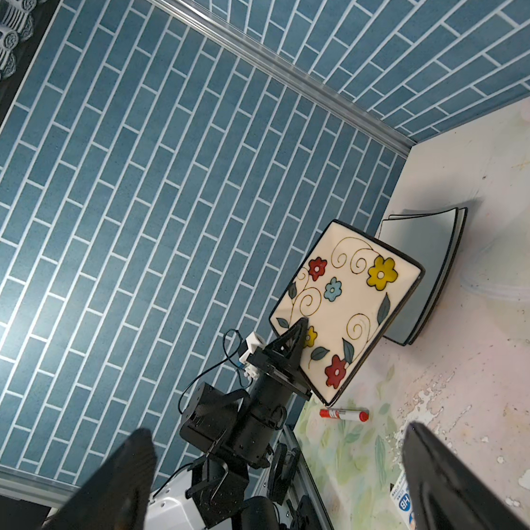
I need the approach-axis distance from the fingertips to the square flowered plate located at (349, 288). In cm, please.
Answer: 32.8 cm
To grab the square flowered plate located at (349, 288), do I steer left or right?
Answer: right
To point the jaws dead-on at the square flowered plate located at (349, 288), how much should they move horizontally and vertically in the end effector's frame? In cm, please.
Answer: right 11.4 cm, then down 15.6 cm
